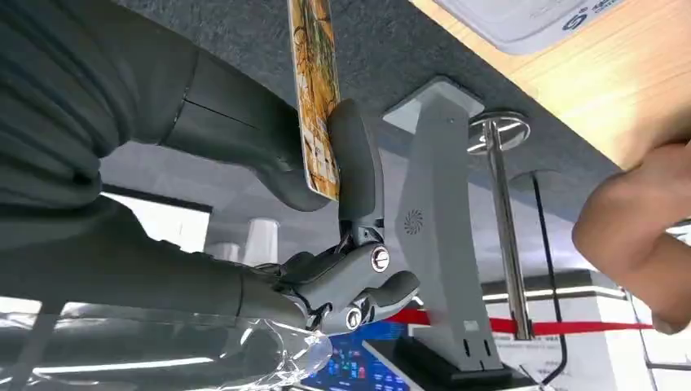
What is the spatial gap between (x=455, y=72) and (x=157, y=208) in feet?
6.884

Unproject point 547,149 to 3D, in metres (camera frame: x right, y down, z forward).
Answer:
(1.069, -0.259, 1.863)

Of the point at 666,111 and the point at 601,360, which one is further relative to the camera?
the point at 601,360

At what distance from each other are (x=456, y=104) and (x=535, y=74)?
50.71 inches

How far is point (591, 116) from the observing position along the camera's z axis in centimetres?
26.7

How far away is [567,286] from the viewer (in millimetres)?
4852

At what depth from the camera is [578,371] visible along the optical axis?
4.489 m

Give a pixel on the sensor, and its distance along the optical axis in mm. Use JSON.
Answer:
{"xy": [538, 20], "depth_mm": 154}

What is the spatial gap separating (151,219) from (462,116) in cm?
208.0

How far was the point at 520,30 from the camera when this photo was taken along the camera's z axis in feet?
0.521

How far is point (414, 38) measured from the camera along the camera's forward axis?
116.8cm

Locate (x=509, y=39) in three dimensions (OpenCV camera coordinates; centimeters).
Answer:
(7.6, -7.4, 16.3)

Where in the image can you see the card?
(315,90)

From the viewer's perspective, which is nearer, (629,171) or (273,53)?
(629,171)

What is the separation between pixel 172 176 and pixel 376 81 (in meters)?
1.491

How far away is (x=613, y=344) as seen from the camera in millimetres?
4409

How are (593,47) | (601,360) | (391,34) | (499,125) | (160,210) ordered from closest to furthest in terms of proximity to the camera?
(593,47) → (391,34) → (499,125) → (160,210) → (601,360)

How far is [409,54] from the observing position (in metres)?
1.232

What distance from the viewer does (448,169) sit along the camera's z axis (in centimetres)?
131.1
